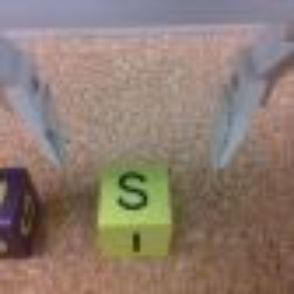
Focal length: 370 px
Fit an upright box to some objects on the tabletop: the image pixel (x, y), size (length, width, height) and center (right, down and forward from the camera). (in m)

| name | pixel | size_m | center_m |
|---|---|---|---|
| yellow-green letter cube | [134, 215] | [0.035, 0.033, 0.035] | [-0.006, 0.034, 0.190] |

